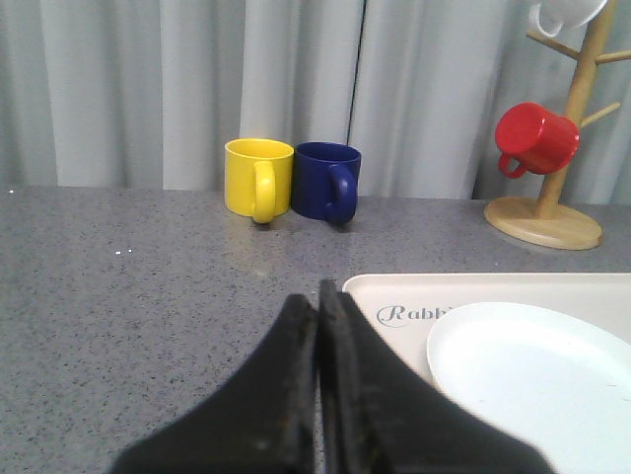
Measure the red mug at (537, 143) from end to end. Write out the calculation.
Real size ≈ 8.7 cm
Opposite edges: (533, 102), (541, 174)
Size in pixels = √((541 − 533)² + (174 − 102)²) = 72 px
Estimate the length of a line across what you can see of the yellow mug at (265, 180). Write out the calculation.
Real size ≈ 8.4 cm
Opposite edges: (225, 180), (291, 180)
Size in pixels = 291 − 225 = 66 px
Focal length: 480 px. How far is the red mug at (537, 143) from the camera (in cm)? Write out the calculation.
Distance = focal length × real size / size in pixels = 480 × 8.7 / 72 = 58.0 cm
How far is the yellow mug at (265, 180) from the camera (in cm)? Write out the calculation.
Distance = focal length × real size / size in pixels = 480 × 8.4 / 66 = 61.1 cm
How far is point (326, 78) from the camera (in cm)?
64.6
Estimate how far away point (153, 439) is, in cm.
5.9
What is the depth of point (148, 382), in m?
0.342
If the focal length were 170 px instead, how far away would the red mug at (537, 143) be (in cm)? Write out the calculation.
Distance = focal length × real size / size in pixels = 170 × 8.7 / 72 = 20.5 cm
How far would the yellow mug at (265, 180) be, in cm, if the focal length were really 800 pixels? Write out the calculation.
Distance = focal length × real size / size in pixels = 800 × 8.4 / 66 = 101.8 cm
